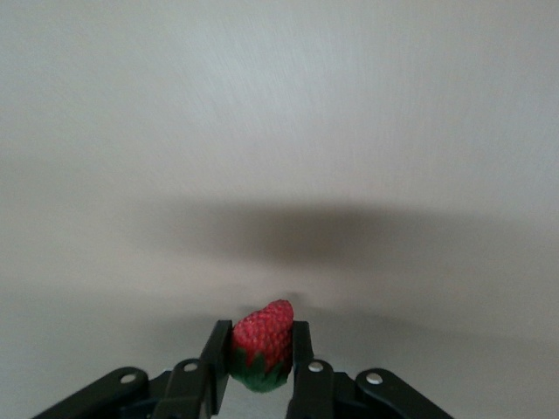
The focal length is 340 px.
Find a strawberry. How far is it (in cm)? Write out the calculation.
Pixel: (261, 346)
Edge pixels: (259, 392), (261, 309)
Span in pixels = √((261 - 259)² + (392 - 309)²) = 83 px
Real span ≈ 3.3 cm
Depth = focal length · real span / span in pixels = 340 · 3.3 / 83 = 13.5 cm
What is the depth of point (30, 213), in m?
0.177
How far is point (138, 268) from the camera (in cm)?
18.0
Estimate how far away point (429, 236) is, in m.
0.169
